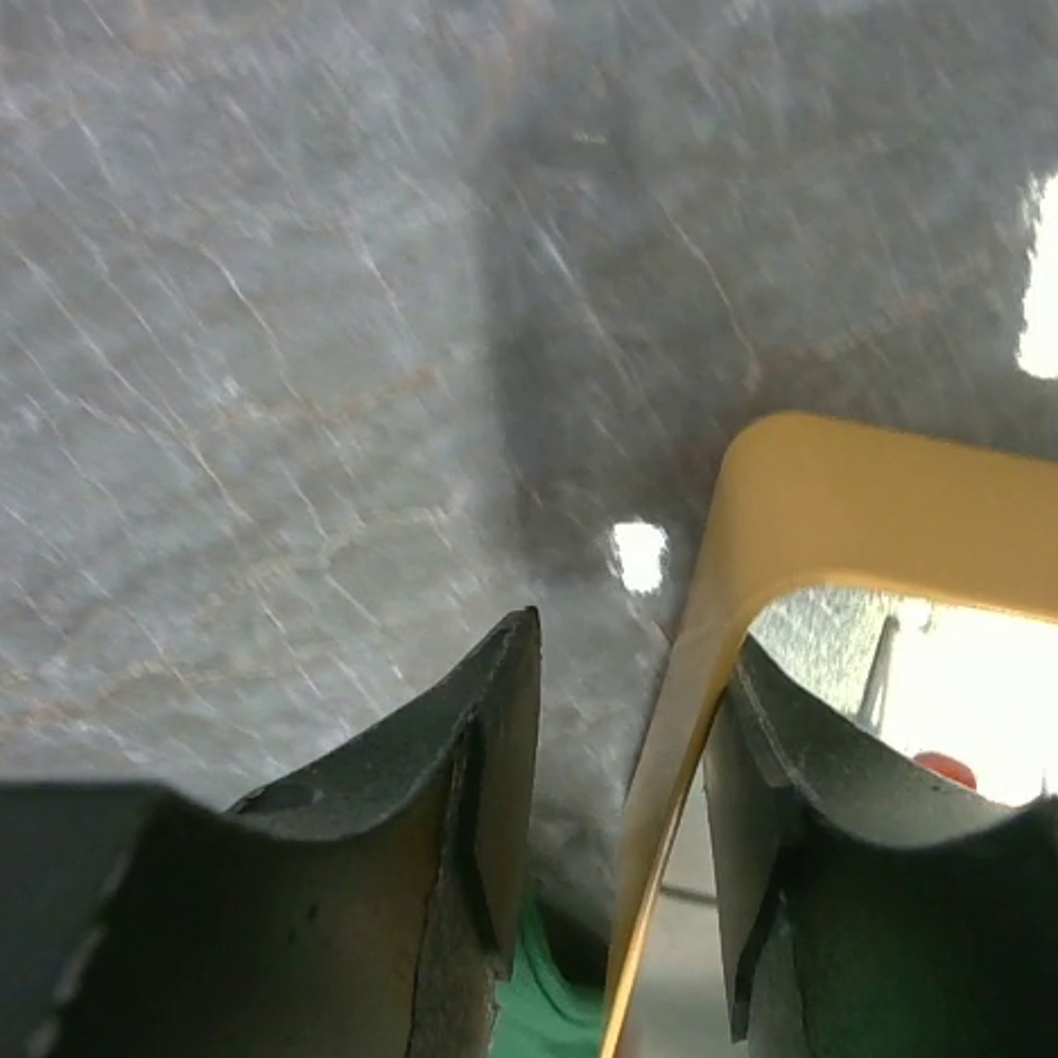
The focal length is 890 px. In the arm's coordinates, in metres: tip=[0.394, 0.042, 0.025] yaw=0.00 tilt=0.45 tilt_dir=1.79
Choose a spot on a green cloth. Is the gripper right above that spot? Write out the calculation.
Green cloth: at (552, 1018)
Spot straight below the gripper: (626, 590)
Offset right in the image ≈ -0.013 m
Offset up in the image ≈ -0.086 m
Image right, in the arm's axes = (cos(yaw), sin(yaw)) = (cos(0.00), sin(0.00)) = (1.000, 0.000)
Image up, in the arm's axes = (-sin(yaw), cos(yaw)) = (0.000, 1.000)
Move = offset right · image right + offset up · image up = -0.013 · (1.000, 0.000) + (-0.086) · (0.000, 1.000) = (-0.013, -0.086) m
New position = tip + move = (0.394, 0.042) + (-0.013, -0.086) = (0.381, -0.044) m
Distance to move = √((-0.013)² + (-0.086)²) = 0.087 m
Lined up (within 0.02 m)? 0.087 ≥ 0.02, so no
